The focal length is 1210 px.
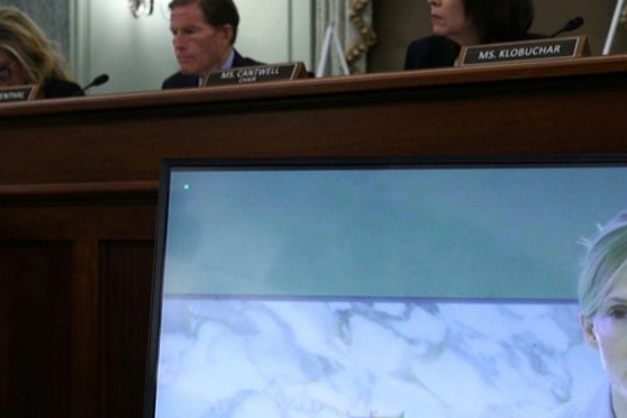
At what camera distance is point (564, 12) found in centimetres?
627

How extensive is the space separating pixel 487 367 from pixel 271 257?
10.7 inches

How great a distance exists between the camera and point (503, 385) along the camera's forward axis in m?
1.24

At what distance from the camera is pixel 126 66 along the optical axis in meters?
7.10

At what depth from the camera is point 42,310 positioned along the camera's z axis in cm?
223

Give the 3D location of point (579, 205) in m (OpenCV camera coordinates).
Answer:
(0.27, 0.00, 1.25)

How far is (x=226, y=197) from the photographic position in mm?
1374

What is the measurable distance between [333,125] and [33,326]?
26.9 inches

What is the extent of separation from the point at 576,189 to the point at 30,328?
1.29 m

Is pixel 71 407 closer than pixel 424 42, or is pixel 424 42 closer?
pixel 71 407

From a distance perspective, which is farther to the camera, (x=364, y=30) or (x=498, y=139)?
(x=364, y=30)

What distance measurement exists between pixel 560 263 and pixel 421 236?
149 mm

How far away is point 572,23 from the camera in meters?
2.86

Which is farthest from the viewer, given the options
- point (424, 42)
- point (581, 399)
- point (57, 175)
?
point (424, 42)

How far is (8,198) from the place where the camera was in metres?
2.30

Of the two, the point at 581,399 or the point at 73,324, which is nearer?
the point at 581,399

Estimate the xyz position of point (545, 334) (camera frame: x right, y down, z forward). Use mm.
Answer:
(237, 128, 1238)

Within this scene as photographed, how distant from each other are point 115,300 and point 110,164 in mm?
300

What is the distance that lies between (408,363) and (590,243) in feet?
0.74

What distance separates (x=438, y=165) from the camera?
51.8 inches

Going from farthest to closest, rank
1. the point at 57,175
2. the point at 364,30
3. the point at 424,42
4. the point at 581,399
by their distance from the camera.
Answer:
1. the point at 364,30
2. the point at 424,42
3. the point at 57,175
4. the point at 581,399

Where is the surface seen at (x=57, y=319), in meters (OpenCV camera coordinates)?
(-0.47, 0.20, 2.21)

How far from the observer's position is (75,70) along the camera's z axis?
6.76 meters
